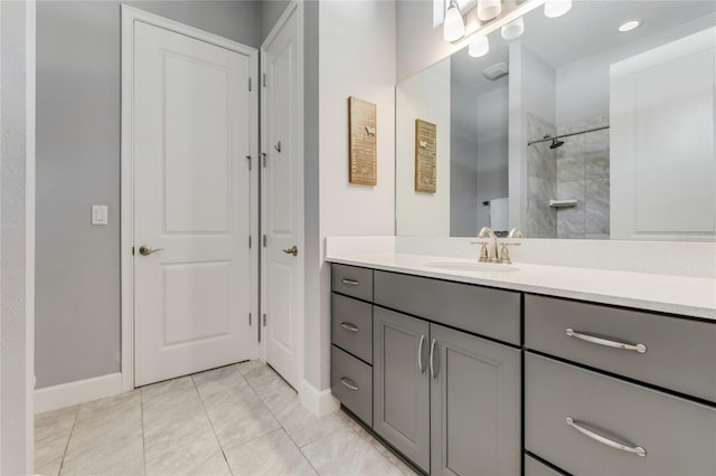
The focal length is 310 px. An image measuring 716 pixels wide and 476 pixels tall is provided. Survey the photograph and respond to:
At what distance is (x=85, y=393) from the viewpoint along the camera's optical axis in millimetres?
1764

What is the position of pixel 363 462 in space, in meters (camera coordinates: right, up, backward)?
(0.02, -0.93, -1.29)

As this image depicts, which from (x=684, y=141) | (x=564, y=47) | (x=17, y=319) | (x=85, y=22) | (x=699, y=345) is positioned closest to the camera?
(x=699, y=345)

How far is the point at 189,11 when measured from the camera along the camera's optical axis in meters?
2.09

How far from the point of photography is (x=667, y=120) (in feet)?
3.41

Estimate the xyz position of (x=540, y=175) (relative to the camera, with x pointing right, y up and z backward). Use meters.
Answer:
(0.80, 0.27, -1.36)

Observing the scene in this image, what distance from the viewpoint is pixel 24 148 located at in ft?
2.81

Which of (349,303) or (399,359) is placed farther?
(349,303)

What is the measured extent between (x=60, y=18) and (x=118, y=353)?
1.94 meters

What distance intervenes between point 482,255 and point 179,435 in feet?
5.47

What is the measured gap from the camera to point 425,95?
1860mm

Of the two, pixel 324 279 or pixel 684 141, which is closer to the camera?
pixel 684 141

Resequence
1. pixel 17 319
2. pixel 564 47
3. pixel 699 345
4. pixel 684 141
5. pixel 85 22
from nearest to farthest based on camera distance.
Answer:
pixel 699 345
pixel 17 319
pixel 684 141
pixel 564 47
pixel 85 22

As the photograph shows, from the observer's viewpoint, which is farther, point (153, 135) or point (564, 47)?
point (153, 135)

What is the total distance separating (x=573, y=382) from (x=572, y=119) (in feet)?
3.42

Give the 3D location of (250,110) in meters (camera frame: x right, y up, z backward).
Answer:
(-0.80, 0.95, -2.30)

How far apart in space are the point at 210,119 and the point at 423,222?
5.35ft

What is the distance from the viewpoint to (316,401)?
164 cm

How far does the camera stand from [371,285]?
54.2 inches

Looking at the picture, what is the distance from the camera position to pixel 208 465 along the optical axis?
128cm

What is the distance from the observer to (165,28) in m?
2.01

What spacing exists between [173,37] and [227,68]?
0.35 metres

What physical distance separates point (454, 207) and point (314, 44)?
3.84 feet
